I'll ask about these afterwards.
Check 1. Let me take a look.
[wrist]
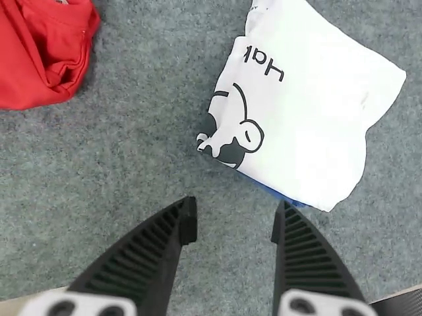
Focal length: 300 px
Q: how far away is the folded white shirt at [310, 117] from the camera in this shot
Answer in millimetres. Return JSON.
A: {"result_mm": 257}
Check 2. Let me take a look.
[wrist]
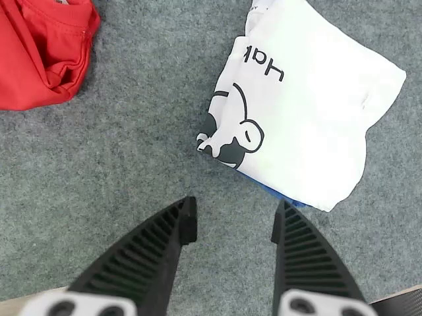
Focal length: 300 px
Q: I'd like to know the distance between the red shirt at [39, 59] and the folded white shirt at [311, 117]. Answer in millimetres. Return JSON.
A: {"result_mm": 219}
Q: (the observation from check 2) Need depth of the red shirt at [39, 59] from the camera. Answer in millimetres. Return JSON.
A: {"result_mm": 223}
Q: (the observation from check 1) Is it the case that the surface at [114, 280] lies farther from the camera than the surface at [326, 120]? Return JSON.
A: {"result": false}
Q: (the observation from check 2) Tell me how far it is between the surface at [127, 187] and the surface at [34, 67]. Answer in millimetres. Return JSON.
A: {"result_mm": 120}
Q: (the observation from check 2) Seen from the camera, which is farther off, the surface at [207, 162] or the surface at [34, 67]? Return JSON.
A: {"result": "surface at [207, 162]"}
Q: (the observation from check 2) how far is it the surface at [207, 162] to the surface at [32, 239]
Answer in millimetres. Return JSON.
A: {"result_mm": 165}
